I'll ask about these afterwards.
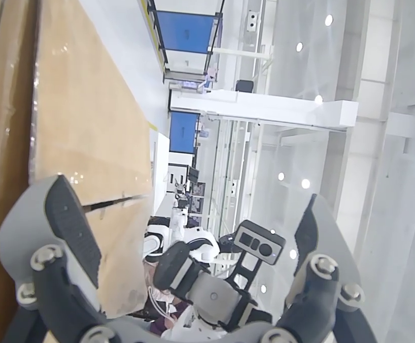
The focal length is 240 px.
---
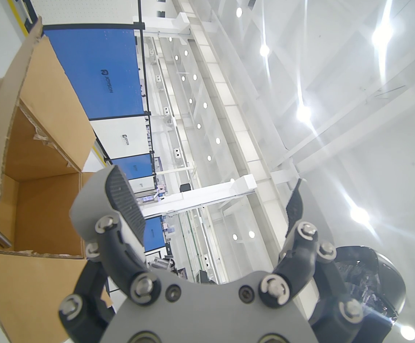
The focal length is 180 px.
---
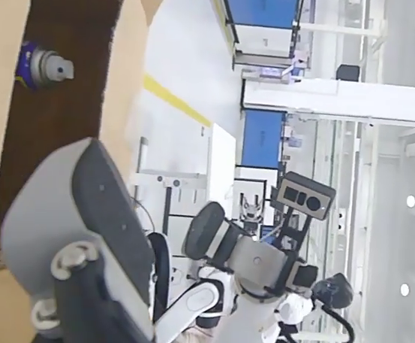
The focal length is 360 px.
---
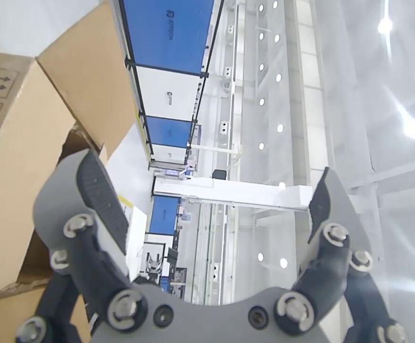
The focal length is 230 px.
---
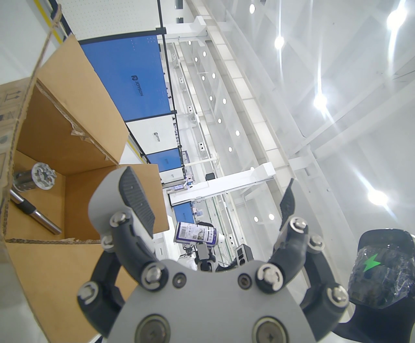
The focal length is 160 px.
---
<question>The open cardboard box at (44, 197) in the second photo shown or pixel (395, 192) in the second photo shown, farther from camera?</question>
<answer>Pixel (395, 192) in the second photo shown.</answer>
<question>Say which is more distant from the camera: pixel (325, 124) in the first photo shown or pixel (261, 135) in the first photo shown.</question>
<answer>Pixel (261, 135) in the first photo shown.</answer>
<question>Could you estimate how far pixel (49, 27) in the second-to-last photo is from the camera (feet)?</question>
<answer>Approx. 4.4 feet.</answer>
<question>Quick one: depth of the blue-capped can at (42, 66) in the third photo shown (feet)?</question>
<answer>Approx. 1.3 feet.</answer>
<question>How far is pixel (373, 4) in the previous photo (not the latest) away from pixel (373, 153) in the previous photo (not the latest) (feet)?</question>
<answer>Approx. 9.7 feet.</answer>
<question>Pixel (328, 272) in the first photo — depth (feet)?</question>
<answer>Approx. 0.3 feet.</answer>
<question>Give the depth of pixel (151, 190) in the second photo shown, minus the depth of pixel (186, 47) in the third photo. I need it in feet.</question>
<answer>8.5 feet.</answer>
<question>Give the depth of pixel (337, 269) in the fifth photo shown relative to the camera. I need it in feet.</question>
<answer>Approx. 13.4 feet.</answer>
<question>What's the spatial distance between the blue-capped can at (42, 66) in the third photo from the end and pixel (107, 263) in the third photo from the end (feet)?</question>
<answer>Approx. 1.2 feet.</answer>
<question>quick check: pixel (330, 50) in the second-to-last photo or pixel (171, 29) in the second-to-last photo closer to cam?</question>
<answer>Pixel (171, 29) in the second-to-last photo.</answer>
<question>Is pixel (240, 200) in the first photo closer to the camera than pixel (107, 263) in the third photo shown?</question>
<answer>No.</answer>
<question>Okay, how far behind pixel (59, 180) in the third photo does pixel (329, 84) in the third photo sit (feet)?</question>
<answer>Approx. 18.7 feet.</answer>
